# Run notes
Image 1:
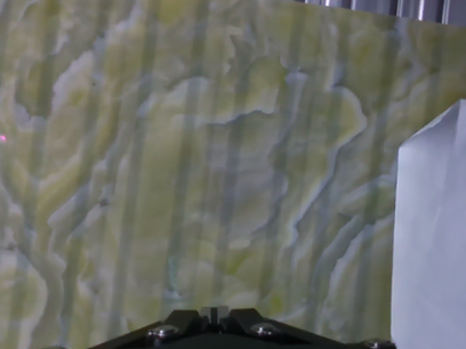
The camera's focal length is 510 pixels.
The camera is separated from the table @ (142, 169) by 42.3 cm.
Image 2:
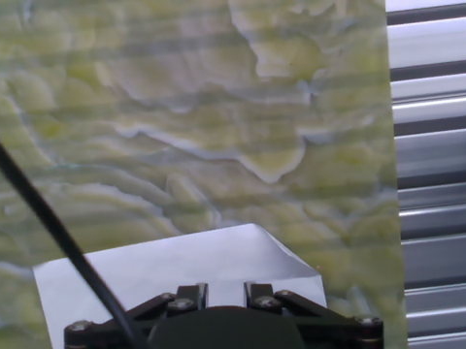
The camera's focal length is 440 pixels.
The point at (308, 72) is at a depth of 31.7 cm.
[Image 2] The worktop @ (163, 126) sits 32.2 cm from the camera.
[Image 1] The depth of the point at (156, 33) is 42.4 cm.
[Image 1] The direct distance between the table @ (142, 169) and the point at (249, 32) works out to 14.4 cm.
